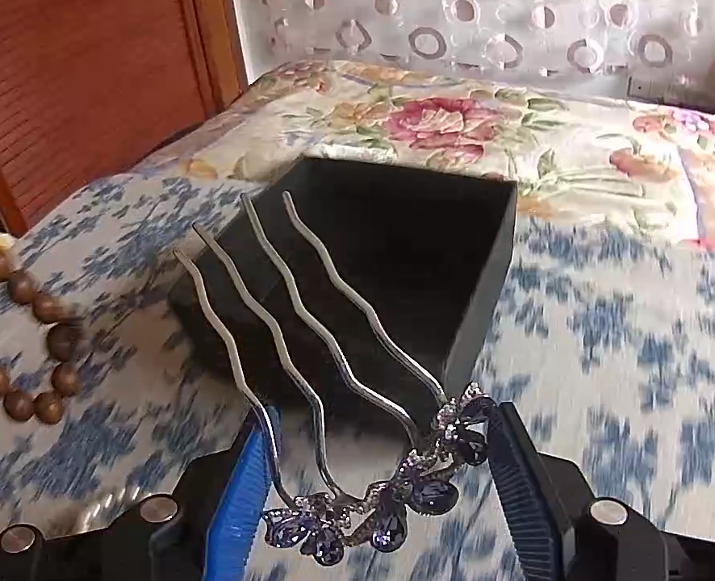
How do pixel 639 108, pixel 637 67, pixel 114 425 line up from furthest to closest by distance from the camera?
pixel 637 67
pixel 639 108
pixel 114 425

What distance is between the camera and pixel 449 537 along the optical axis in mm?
168

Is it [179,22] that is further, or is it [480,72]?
[480,72]

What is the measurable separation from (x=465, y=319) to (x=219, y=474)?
11.1 cm

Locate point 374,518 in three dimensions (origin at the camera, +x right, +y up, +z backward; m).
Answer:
(0.004, -0.055, -0.111)

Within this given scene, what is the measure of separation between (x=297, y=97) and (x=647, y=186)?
868 millimetres

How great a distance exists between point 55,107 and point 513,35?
1.654 meters

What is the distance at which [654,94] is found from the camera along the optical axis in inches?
64.18

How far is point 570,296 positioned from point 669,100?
190.1 centimetres

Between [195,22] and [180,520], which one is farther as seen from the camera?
[195,22]

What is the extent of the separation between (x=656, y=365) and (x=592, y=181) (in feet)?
2.448

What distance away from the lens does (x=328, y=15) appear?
1.932m

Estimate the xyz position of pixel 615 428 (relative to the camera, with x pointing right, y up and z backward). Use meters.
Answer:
(0.111, -0.060, -0.190)

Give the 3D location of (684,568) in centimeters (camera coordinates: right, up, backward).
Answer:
(5.3, -4.6, -5.9)

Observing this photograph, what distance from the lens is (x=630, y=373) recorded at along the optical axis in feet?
0.685

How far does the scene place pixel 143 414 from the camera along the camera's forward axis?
22.9cm

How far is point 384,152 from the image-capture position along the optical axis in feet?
3.289

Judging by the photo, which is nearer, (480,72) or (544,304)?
(544,304)

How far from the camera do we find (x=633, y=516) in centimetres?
6.9

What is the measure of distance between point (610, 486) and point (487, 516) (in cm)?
5.2

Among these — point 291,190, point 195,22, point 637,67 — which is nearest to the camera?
point 291,190

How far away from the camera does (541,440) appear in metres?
0.192

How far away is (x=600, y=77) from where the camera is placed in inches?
66.90
